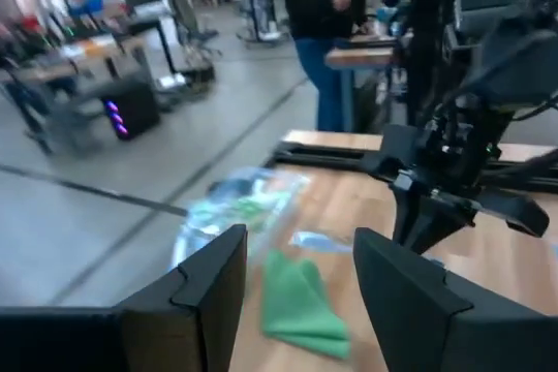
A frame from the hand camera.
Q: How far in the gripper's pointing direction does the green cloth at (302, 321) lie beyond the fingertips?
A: About 276mm
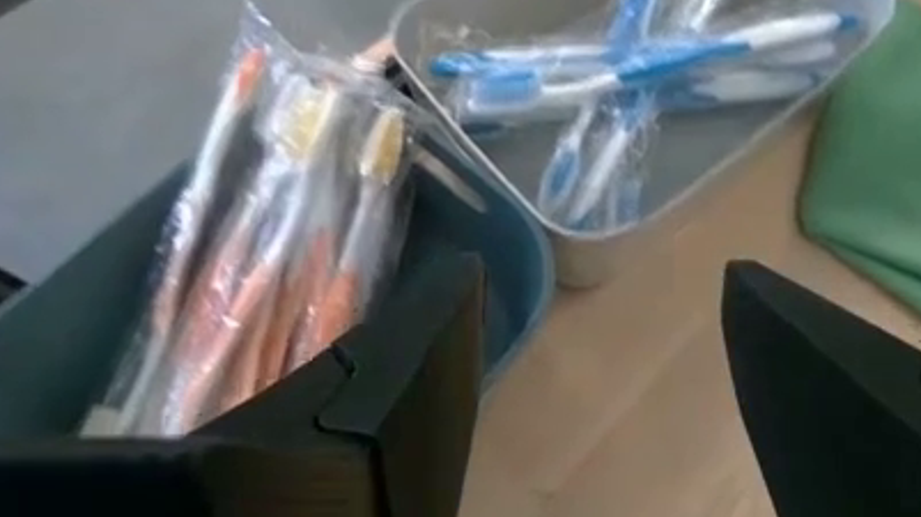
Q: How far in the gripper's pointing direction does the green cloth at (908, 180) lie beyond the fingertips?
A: About 240mm
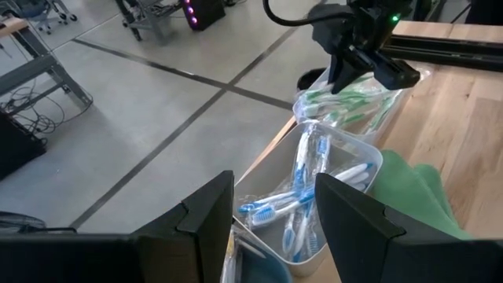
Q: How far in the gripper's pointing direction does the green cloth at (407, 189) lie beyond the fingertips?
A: About 219mm
